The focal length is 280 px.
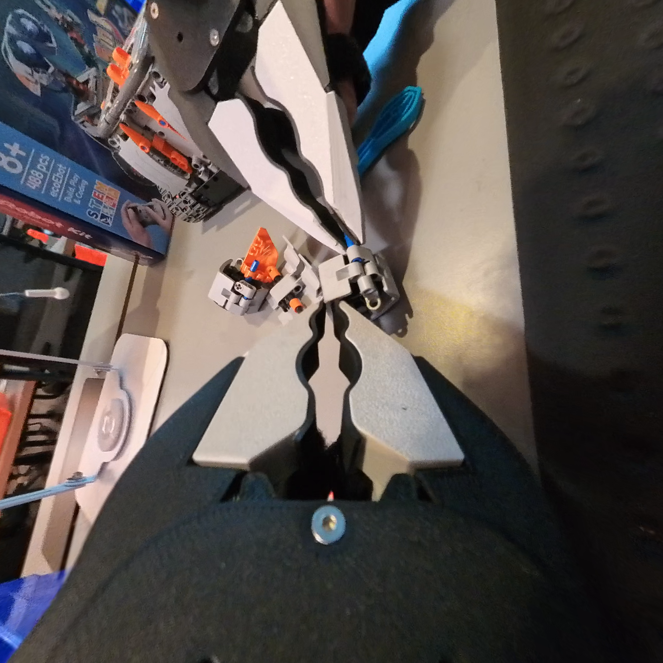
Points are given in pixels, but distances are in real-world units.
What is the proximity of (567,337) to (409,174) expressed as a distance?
0.135m

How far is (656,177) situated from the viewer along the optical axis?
9.7cm

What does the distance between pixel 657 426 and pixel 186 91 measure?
0.240 m

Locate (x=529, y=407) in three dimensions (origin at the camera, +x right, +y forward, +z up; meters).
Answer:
(0.086, 0.120, -0.033)

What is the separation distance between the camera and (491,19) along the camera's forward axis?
0.558ft

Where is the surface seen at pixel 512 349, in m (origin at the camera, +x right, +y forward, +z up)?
(0.084, 0.128, -0.008)

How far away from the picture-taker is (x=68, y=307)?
3.880 feet

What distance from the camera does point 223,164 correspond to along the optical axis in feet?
0.504

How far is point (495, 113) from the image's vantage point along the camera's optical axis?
157 millimetres

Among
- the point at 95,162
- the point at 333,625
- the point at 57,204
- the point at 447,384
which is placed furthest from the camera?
the point at 95,162

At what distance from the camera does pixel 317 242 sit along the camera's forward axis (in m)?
0.219

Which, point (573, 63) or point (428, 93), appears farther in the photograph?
point (428, 93)

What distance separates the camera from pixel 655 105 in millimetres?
101

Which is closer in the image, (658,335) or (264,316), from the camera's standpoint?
(658,335)

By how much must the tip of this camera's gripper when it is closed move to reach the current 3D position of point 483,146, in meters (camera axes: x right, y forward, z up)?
(0.085, 0.005, 0.088)

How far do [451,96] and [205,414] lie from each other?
226mm

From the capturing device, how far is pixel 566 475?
3.92 inches

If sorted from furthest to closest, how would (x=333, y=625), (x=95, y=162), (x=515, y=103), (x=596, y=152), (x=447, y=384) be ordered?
(x=95, y=162) → (x=515, y=103) → (x=596, y=152) → (x=447, y=384) → (x=333, y=625)

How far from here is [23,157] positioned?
10.78 inches

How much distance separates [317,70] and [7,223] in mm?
4738

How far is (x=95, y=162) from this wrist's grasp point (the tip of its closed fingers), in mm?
369

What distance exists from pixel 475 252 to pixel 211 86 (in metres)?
0.160

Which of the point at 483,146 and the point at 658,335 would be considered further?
the point at 483,146

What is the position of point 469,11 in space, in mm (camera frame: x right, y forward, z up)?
(90, 181, 207)

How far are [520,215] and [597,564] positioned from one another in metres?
0.135

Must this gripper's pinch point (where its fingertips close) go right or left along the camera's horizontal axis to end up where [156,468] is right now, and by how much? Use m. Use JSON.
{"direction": "left", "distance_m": 0.039}

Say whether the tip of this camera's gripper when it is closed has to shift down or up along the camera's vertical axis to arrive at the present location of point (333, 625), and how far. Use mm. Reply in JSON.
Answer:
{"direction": "down", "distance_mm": 56}
